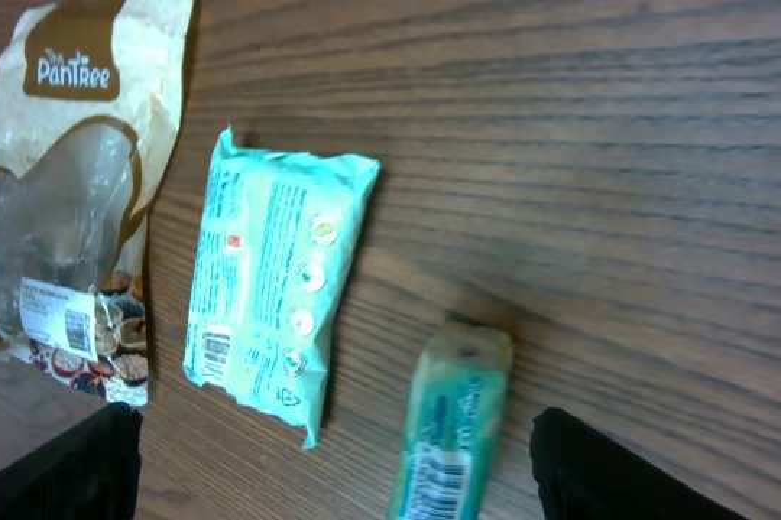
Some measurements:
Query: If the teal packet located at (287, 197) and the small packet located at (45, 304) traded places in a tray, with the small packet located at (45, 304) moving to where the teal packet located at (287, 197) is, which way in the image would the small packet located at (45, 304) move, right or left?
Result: right
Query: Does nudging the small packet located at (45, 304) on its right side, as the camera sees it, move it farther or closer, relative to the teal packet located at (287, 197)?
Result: farther
